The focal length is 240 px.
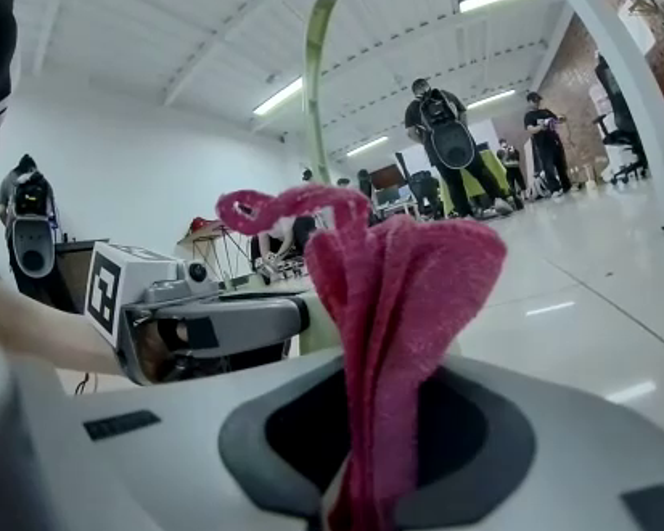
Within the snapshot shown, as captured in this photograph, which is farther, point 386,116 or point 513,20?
point 386,116

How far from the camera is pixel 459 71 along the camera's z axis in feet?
11.006

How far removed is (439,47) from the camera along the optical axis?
271.8cm

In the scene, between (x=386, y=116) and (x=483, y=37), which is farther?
(x=386, y=116)

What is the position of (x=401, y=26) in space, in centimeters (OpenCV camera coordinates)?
(82.4, -331.5, 229.3)

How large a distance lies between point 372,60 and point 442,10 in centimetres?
129.1

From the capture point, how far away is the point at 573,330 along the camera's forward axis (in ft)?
0.520

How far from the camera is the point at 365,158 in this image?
618.1 cm

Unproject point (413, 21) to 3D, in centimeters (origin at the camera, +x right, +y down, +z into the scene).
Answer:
(99.2, -335.6, 219.5)

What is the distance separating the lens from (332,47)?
2643mm

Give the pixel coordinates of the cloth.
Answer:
(399, 312)

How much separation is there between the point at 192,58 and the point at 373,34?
2.512 m

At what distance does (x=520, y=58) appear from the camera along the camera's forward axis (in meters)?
2.804

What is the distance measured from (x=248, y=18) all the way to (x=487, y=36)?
3.704 m

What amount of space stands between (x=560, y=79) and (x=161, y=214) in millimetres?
6813

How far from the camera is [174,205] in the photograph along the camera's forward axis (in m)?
2.997

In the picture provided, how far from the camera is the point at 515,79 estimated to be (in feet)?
11.629

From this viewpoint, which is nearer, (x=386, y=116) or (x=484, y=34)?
(x=484, y=34)
